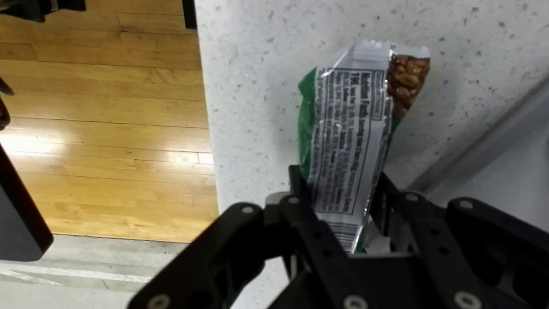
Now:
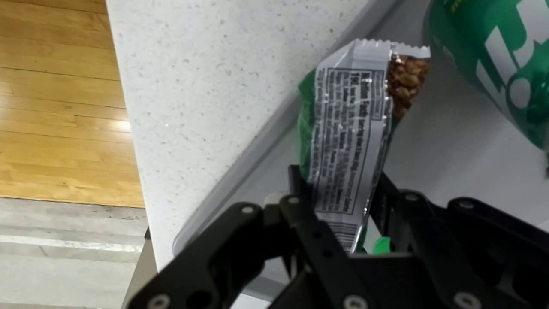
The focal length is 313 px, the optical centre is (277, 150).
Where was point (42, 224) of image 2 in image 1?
[105, 259]
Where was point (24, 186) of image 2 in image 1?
[90, 225]
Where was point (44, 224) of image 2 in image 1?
[107, 259]
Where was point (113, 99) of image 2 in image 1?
[168, 143]
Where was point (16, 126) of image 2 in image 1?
[84, 171]
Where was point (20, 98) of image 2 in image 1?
[88, 147]
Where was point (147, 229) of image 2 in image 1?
hidden
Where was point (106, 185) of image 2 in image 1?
[161, 222]
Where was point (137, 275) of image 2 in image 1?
out of view
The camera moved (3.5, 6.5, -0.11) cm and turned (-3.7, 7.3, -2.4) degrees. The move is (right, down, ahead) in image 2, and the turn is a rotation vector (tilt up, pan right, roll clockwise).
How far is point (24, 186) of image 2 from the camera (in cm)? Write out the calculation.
Same point in image 1: (90, 225)
Lens distortion: small
With the camera's turn undone = (90, 225) rotated by (3.7, -7.3, 2.4) degrees = (31, 200)
Parallax in y = 200 − 186 = 14 px
Pixels from centre = 200 − 150 = 50 px
Depth = (focal length × move down − pixels from centre × move ahead) / parallax = (313 × 6.5 − 50 × (-0.11)) / 14 = (2034.5 − (-5.5)) / 14 = 2040 / 14 = 145.7 cm
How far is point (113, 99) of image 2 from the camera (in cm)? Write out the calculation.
Same point in image 1: (168, 143)
Lens distortion: small
With the camera's turn undone = (168, 143) rotated by (3.7, -7.3, 2.4) degrees = (121, 116)
Parallax in y = 116 − 99 = 17 px
Pixels from centre = 116 − 150 = -34 px
Depth = (focal length × move down − pixels from centre × move ahead) / parallax = (313 × 6.5 − (-34) × (-0.11)) / 17 = (2034.5 − 3.74) / 17 = 2030.76 / 17 = 119.5 cm
